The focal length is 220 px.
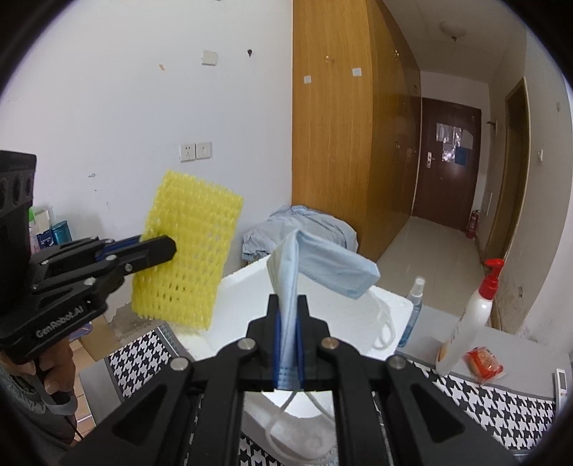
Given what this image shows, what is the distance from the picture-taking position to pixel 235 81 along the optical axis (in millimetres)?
944

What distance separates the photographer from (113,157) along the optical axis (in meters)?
0.648

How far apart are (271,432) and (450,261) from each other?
2624mm

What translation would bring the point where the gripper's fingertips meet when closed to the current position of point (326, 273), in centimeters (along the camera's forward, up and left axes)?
(1.1, 1.7, -2.5)

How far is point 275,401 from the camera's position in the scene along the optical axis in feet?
0.354

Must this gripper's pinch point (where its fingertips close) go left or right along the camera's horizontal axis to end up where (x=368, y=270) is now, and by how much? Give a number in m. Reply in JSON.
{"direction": "right", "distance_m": 0.053}

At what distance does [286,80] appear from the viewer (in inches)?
47.34

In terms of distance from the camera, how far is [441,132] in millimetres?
2460

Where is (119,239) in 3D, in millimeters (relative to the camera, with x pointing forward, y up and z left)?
(778, 21, 754)

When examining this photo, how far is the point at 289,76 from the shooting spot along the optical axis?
120.3 cm

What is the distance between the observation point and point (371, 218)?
57.06 inches

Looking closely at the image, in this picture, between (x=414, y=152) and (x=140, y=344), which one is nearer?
(x=140, y=344)

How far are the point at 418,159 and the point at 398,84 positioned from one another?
1932 mm

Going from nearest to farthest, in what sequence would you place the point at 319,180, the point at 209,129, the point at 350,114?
the point at 209,129, the point at 350,114, the point at 319,180

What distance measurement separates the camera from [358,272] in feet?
0.455

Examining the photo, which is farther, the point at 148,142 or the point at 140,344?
the point at 148,142

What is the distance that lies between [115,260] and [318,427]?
0.503 ft

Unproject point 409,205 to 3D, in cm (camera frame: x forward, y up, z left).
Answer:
(298.2, 59.5, -190.5)

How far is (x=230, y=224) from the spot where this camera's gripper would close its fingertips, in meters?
0.079

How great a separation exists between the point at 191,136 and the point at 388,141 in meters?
1.335

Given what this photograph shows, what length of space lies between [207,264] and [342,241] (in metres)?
1.197

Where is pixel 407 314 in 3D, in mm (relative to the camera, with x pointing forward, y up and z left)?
(173, -65, -111)

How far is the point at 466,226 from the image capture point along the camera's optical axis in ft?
8.791

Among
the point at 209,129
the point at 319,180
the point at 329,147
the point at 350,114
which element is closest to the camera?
the point at 209,129

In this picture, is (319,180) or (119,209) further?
(319,180)

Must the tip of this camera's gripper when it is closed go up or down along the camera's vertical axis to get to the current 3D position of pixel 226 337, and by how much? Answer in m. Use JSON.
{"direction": "down", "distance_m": 0.069}

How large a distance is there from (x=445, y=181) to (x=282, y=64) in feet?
9.891
